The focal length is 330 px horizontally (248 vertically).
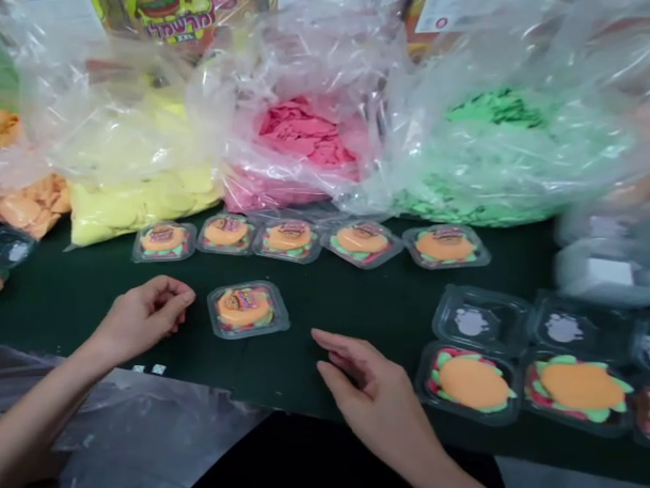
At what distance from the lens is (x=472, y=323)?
424mm

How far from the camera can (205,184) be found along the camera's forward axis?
0.50 m

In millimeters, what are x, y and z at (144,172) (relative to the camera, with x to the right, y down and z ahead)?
(-272, -146, 472)

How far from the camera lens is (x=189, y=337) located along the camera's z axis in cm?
36.3

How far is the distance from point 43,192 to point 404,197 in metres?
0.56

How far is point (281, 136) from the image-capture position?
22.15 inches

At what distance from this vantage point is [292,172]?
0.42 metres

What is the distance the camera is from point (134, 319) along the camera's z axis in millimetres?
273

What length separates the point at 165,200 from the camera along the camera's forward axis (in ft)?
1.54

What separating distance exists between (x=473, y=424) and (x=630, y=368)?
0.17 m

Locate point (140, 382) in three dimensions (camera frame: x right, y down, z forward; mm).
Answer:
(-432, 433, 660)

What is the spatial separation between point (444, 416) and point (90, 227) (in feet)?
1.74

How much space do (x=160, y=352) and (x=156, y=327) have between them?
9.6cm

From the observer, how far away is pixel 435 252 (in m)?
0.46

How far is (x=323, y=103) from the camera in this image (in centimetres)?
53.8

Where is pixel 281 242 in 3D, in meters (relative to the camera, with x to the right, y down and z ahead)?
(-0.060, -0.003, 0.434)

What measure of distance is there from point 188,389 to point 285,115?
761mm
